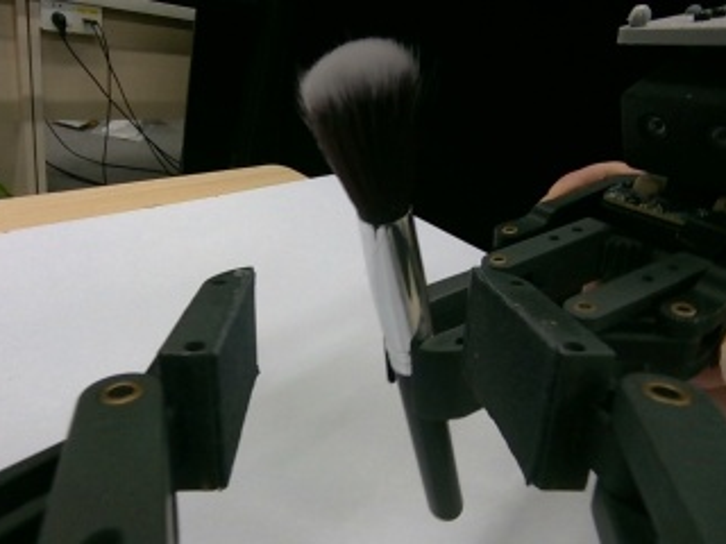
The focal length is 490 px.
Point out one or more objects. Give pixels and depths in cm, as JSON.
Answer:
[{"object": "brush handle", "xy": [423, 443], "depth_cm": 14.1}]

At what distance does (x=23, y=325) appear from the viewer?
0.279 metres

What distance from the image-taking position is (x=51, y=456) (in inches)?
2.46

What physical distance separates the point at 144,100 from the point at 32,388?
1576mm

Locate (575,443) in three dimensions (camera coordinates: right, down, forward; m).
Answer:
(0.031, 0.025, 0.074)

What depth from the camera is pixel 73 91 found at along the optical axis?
4.535 ft

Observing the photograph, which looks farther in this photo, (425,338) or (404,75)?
(425,338)

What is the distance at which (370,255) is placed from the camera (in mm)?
109

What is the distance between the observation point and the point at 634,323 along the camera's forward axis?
0.432 ft

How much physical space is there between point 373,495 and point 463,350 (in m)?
0.164

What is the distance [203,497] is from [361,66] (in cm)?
21.0

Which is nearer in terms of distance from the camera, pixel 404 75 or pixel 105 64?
pixel 404 75

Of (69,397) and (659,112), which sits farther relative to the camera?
(69,397)

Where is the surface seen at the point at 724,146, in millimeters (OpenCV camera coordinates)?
(102, -36, 147)

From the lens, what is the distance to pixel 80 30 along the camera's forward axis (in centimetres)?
129.9

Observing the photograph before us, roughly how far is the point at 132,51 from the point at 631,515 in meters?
1.736

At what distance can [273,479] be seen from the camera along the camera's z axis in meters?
0.242

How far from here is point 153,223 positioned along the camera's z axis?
0.426m
